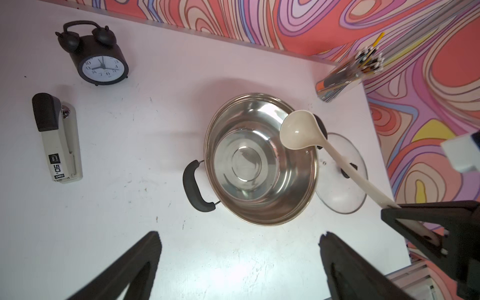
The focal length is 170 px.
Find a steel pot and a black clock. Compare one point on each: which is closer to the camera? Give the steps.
Steel pot: pixel (262, 176), depth ≈ 45.6 cm
Black clock: pixel (95, 52), depth ≈ 31.2 cm
Compare the depths: 31.2 < 45.6
Closer: black clock
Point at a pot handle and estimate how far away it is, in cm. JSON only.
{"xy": [204, 206], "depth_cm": 27.5}
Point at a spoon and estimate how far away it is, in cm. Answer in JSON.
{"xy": [300, 133], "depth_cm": 37.0}
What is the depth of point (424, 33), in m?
0.588
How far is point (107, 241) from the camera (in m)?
0.319
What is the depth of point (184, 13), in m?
0.470
